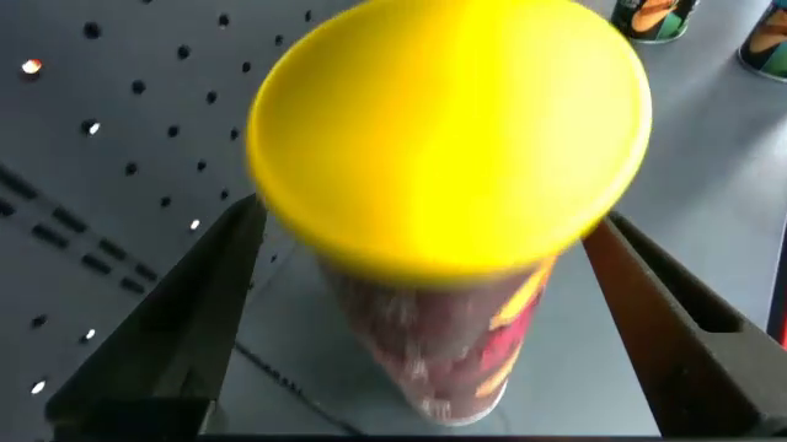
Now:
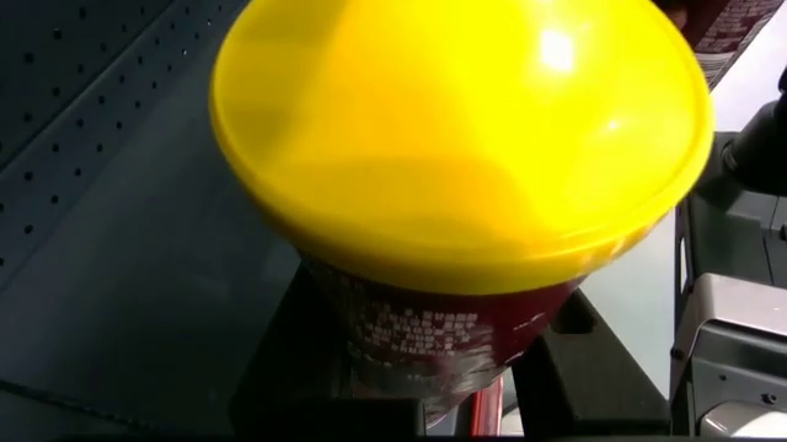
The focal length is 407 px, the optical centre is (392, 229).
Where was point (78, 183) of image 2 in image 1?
hidden
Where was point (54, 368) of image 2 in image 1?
[302, 367]
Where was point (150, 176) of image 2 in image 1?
hidden
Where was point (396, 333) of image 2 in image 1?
on the gripper
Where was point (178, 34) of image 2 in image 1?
hidden
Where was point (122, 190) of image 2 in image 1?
hidden
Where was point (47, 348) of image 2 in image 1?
[297, 345]
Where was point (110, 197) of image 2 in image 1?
hidden
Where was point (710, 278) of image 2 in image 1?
out of view
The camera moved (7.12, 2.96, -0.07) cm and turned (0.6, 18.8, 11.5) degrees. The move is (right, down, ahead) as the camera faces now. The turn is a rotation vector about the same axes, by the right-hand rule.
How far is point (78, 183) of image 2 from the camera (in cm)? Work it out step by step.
Same point in image 1: hidden, so can't triangulate
Estimated depth ≈ 28.8 cm
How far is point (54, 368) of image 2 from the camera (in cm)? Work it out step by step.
Same point in image 1: (302, 367)
Lens distortion: small
Corrected for the turn = (302, 367) rotated by (-0.6, -18.8, -11.5) degrees = (181, 422)
Parallax in x = 181 − 54 = 127 px
Pixels from centre = 181 − 392 = -211 px
Depth = (focal length × move right − pixels from centre × move ahead) / parallax = (407 × 7.12 − (-211) × (-0.07)) / 127 = (2897.84 − 14.77) / 127 = 2883.07 / 127 = 22.7 cm
